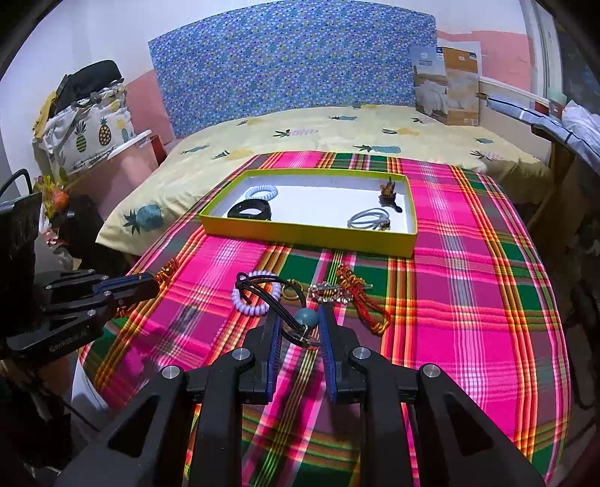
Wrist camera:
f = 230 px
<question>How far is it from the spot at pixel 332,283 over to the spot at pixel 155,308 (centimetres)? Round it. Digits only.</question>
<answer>20</answer>
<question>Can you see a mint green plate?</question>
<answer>No.</answer>
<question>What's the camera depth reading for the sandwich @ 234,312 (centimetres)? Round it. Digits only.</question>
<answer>Sandwich not found.</answer>
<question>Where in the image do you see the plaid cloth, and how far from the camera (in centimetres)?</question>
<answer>469,300, 18 centimeters</answer>
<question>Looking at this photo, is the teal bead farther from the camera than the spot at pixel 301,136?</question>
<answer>No.</answer>
